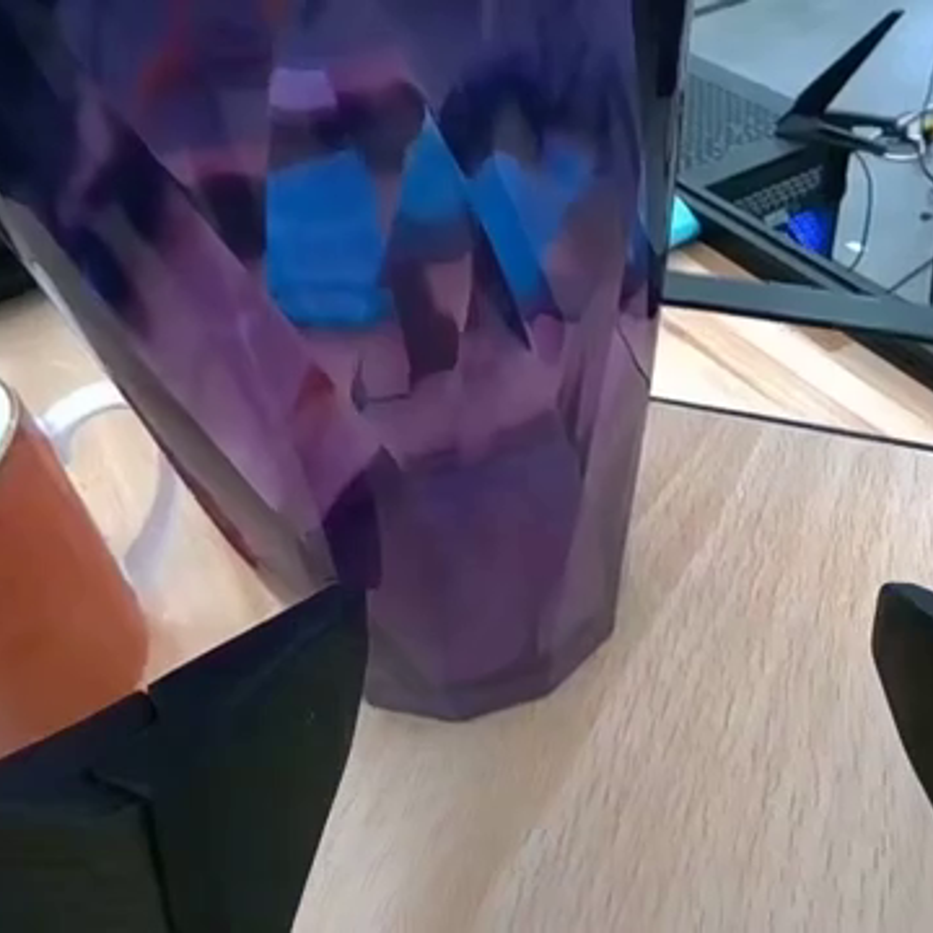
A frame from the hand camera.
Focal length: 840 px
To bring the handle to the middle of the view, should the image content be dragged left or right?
right
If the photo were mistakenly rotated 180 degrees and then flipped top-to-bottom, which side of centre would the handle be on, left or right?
right
